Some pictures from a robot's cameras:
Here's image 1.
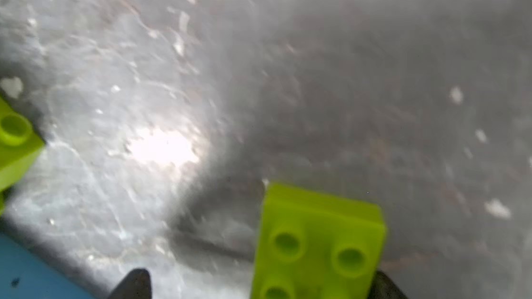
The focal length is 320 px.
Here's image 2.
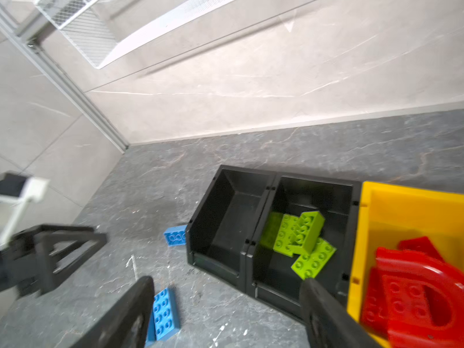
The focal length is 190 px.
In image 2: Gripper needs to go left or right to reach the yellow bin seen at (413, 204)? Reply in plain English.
The side of the gripper that the yellow bin seen at (413, 204) is on is the right.
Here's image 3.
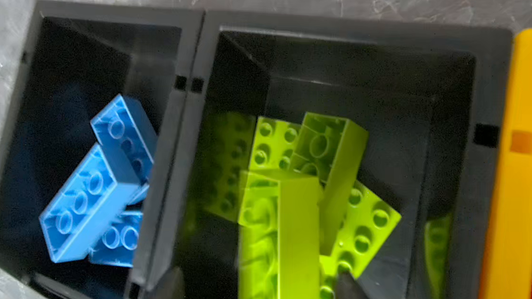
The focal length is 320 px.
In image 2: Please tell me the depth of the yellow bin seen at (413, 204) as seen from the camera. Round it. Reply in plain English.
Measured from the camera, the yellow bin seen at (413, 204) is 24 centimeters away.
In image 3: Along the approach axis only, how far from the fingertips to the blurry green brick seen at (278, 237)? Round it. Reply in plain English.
Measured along the approach axis, the fingertips are short of the blurry green brick seen at (278, 237) by 4 centimeters.
